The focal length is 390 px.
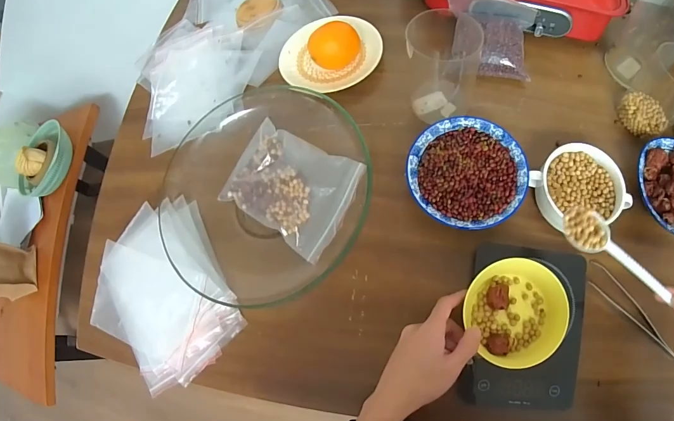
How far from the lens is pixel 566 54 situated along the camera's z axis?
1.672 ft

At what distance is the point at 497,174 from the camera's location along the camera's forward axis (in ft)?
1.448

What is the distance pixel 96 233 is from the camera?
0.577 meters

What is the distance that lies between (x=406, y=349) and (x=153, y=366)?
353 millimetres

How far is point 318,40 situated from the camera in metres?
0.512

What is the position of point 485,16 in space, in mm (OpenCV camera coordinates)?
(199, -297, 498)

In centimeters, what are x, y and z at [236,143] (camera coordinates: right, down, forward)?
(-14.6, -10.0, 54.9)

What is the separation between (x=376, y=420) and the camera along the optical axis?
326 millimetres

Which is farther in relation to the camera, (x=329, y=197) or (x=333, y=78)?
(x=333, y=78)

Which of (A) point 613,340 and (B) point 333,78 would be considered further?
(B) point 333,78

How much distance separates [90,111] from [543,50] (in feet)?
4.157

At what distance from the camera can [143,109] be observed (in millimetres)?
625

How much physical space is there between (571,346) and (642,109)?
0.371 m

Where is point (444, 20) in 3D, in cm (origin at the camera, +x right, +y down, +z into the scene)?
(14.2, -28.7, 51.5)

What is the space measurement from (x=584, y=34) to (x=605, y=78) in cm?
7.9

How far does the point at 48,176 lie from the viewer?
0.910m

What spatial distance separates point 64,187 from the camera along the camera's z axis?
39.23 inches

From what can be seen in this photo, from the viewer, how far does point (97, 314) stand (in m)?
0.488

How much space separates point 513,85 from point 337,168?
0.924ft

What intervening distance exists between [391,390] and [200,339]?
0.265 metres
